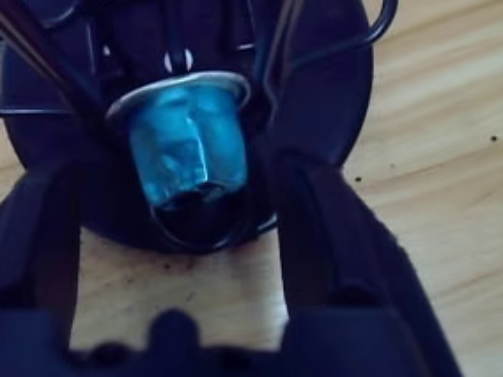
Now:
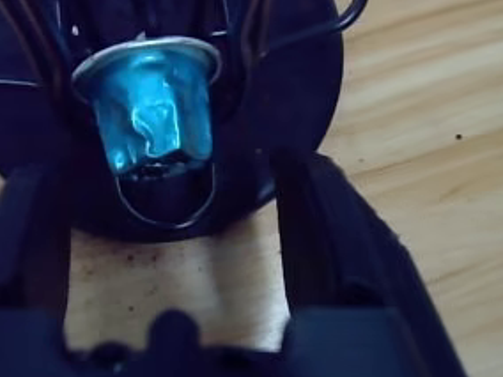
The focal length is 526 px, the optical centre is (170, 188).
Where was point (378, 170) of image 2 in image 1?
[408, 175]
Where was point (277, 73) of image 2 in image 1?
[307, 83]
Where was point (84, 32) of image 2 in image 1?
[114, 53]
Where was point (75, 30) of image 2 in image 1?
[106, 51]
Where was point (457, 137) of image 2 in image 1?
[493, 138]
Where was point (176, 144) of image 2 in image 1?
[204, 177]
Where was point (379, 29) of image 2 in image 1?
[414, 28]
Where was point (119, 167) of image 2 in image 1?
[154, 199]
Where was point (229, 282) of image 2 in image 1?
[263, 288]
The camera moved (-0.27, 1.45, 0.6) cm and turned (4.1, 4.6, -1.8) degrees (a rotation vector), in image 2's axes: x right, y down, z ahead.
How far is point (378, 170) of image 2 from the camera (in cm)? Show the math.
Same point in image 1: (408, 175)
Lens distortion: small
Without the rotation = (408, 175) rotated by (-4.1, -4.6, 1.8) degrees = (359, 219)
Shift in y = 219 - 170 = 49 px
Pixels from centre = 219 - 188 = 31 px
Depth = (focal length * move down - pixels from centre * move ahead) / shift = (526 * 1.45 - 31 * 0.6) / 49 = (762.7 - 18.6) / 49 = 744.1 / 49 = 15.2 cm
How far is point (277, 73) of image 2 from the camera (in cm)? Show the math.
Same point in image 1: (307, 83)
Lens distortion: small
Without the rotation = (307, 83) rotated by (-4.1, -4.6, 1.8) degrees = (264, 127)
Shift in y = 127 - 73 = 54 px
Pixels from centre = 127 - 188 = -61 px
Depth = (focal length * move down - pixels from centre * move ahead) / shift = (526 * 1.45 - (-61) * 0.6) / 54 = (762.7 - (-36.6)) / 54 = 799.3 / 54 = 14.8 cm
